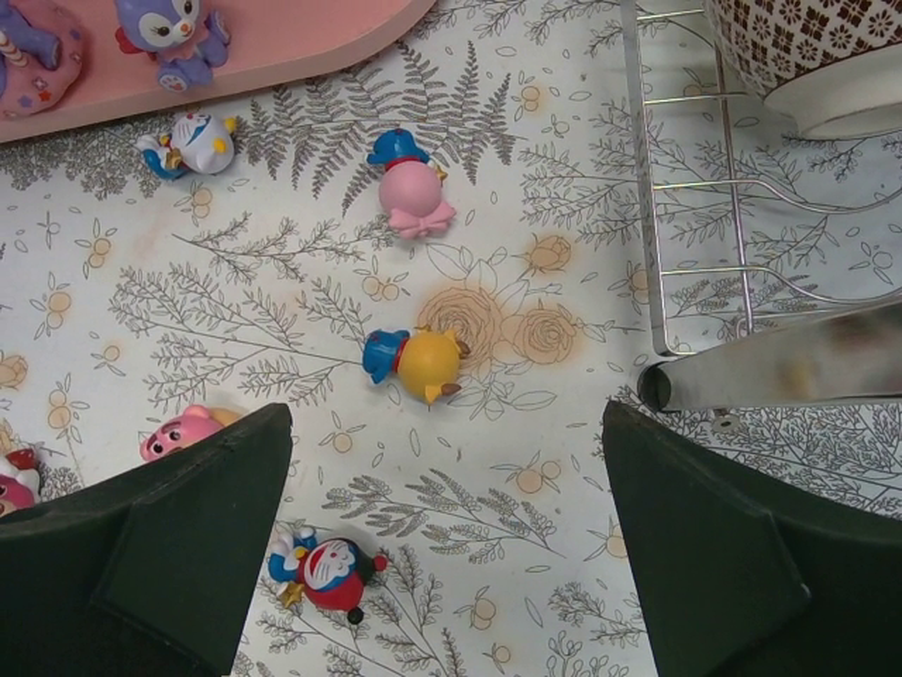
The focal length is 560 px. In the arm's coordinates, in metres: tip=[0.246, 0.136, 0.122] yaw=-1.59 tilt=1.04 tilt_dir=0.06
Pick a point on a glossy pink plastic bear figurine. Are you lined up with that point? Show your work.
Glossy pink plastic bear figurine: at (415, 205)
Going straight down, the gripper lands at: (478, 425)
Offset right in the picture: about -0.027 m
Offset up in the picture: about 0.099 m
Picture right, in the arm's axes = (cos(yaw), sin(yaw)) = (cos(-1.59), sin(-1.59)) = (-0.019, -1.000)
Picture up, in the arm's axes = (-sin(yaw), cos(yaw)) = (1.000, -0.019)
Move = offset right * picture right + offset up * picture up = -0.027 * (-0.019, -1.000) + 0.099 * (1.000, -0.019) = (0.100, 0.025) m
Goal = tip + move = (0.246, 0.136) + (0.100, 0.025) = (0.346, 0.161) m
Distance to move = sqrt(0.100^2 + 0.025^2) = 0.103 m
Lined up (within 0.02 m)? 0.103 >= 0.02, so no
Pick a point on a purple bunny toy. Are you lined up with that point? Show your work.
Purple bunny toy: at (183, 34)
Going straight down, the gripper lands at: (478, 425)
Offset right in the picture: about -0.119 m
Offset up in the picture: about 0.162 m
Picture right, in the arm's axes = (cos(yaw), sin(yaw)) = (cos(-1.59), sin(-1.59)) = (-0.019, -1.000)
Picture up, in the arm's axes = (-sin(yaw), cos(yaw)) = (1.000, -0.019)
Move = offset right * picture right + offset up * picture up = -0.119 * (-0.019, -1.000) + 0.162 * (1.000, -0.019) = (0.164, 0.116) m
Goal = tip + move = (0.246, 0.136) + (0.164, 0.116) = (0.410, 0.252) m
Distance to move = sqrt(0.164^2 + 0.116^2) = 0.201 m
Lined up (within 0.02 m)? 0.201 >= 0.02, so no
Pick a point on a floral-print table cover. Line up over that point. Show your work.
Floral-print table cover: at (233, 289)
Going straight down, the gripper lands at: (478, 425)
Offset right in the picture: about -0.124 m
Offset up in the picture: about 0.067 m
Picture right, in the arm's axes = (cos(yaw), sin(yaw)) = (cos(-1.59), sin(-1.59)) = (-0.019, -1.000)
Picture up, in the arm's axes = (-sin(yaw), cos(yaw)) = (1.000, -0.019)
Move = offset right * picture right + offset up * picture up = -0.124 * (-0.019, -1.000) + 0.067 * (1.000, -0.019) = (0.069, 0.123) m
Goal = tip + move = (0.246, 0.136) + (0.069, 0.123) = (0.315, 0.259) m
Distance to move = sqrt(0.069^2 + 0.123^2) = 0.141 m
Already lined up (within 0.02 m)? 0.141 >= 0.02, so no
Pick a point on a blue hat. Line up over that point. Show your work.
Blue hat: at (396, 144)
Going straight down, the gripper lands at: (478, 425)
Offset right in the picture: about -0.035 m
Offset up in the picture: about 0.128 m
Picture right, in the arm's axes = (cos(yaw), sin(yaw)) = (cos(-1.59), sin(-1.59)) = (-0.019, -1.000)
Picture up, in the arm's axes = (-sin(yaw), cos(yaw)) = (1.000, -0.019)
Move = offset right * picture right + offset up * picture up = -0.035 * (-0.019, -1.000) + 0.128 * (1.000, -0.019) = (0.129, 0.033) m
Goal = tip + move = (0.246, 0.136) + (0.129, 0.033) = (0.375, 0.169) m
Distance to move = sqrt(0.129^2 + 0.033^2) = 0.133 m
Already lined up (within 0.02 m)? 0.133 >= 0.02, so no
